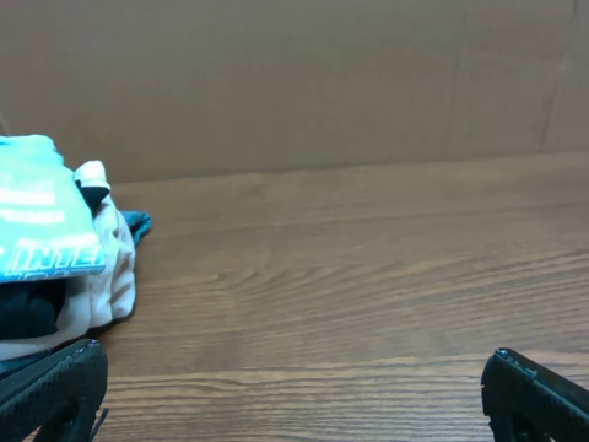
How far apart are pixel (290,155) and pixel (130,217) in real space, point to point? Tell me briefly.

The distance is about 25.7 centimeters.

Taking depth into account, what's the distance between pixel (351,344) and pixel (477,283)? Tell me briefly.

About 13.9 centimeters apart.

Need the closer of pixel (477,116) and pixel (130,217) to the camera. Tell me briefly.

It looks like pixel (130,217) is nearer.

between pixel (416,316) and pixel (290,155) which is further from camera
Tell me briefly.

Pixel (290,155) is further.

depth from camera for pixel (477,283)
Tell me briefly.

36.2 centimeters.

